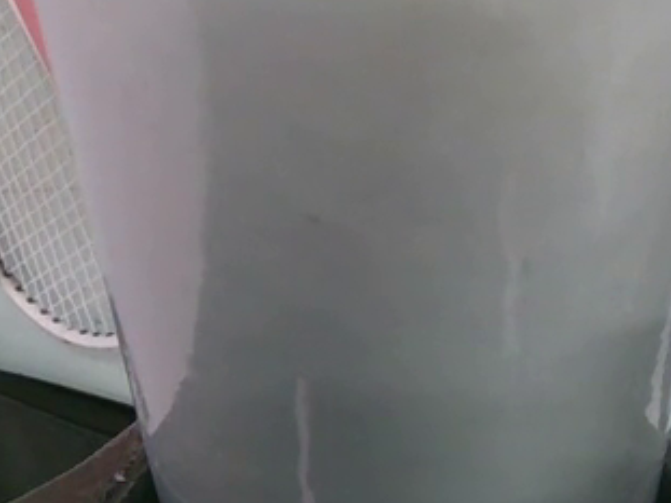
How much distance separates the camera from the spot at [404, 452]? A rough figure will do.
Approx. 8 centimetres
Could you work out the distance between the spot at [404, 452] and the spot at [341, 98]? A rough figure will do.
Approx. 3 centimetres
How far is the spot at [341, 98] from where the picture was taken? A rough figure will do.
Approx. 6 centimetres
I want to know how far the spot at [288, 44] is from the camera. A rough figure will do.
Approx. 6 centimetres
